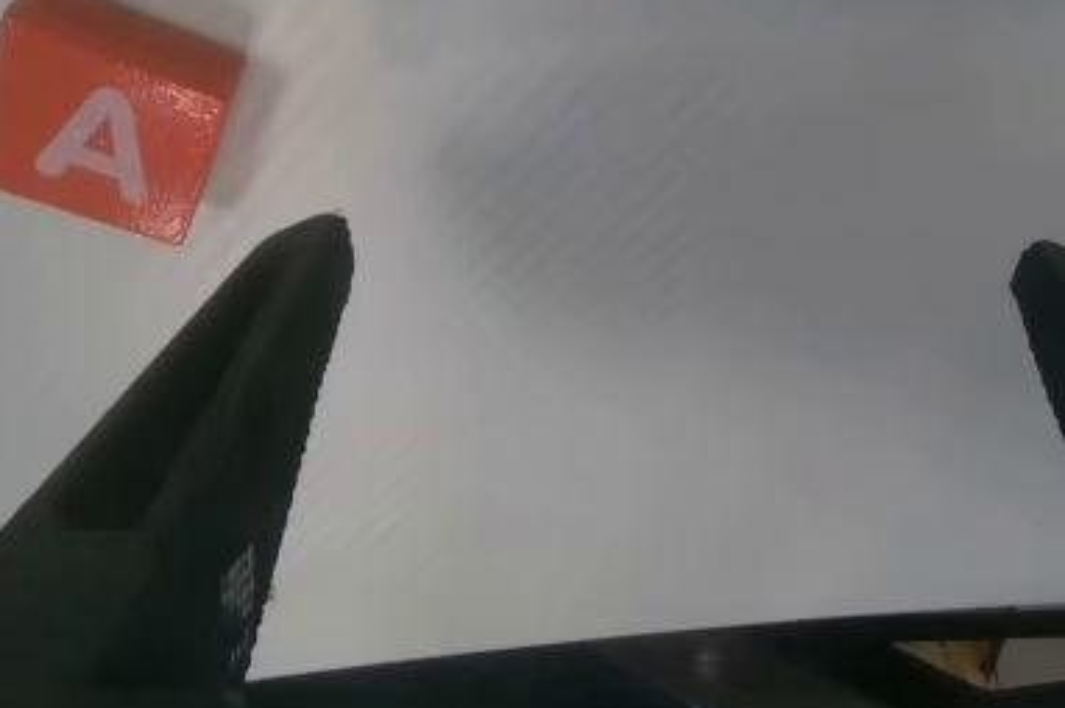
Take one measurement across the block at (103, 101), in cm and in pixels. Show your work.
True size ≈ 3.1 cm
Edges: (68, 209), (133, 13)
Size in pixels = √((133 − 68)² + (209 − 13)²) = 206 px
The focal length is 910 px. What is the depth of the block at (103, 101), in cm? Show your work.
Distance from the camera = focal length × true size / size in pixels = 910 × 3.1 / 206 = 13.7 cm
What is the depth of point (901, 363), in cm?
20.4
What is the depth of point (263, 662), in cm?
23.9
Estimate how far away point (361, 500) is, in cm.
20.6
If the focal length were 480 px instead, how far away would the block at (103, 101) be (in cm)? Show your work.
Distance from the camera = focal length × true size / size in pixels = 480 × 3.1 / 206 = 7.2 cm
